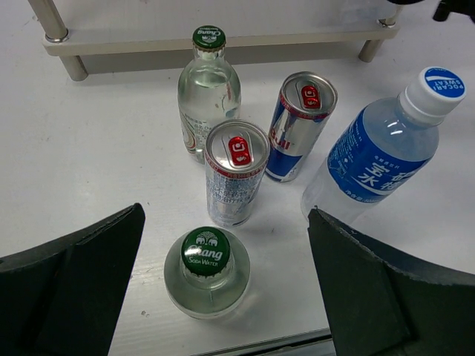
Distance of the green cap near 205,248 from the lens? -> roughly 155 millimeters
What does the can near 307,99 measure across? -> roughly 48 millimeters
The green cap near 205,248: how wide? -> roughly 26 millimeters
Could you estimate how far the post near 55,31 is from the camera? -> roughly 354 millimeters
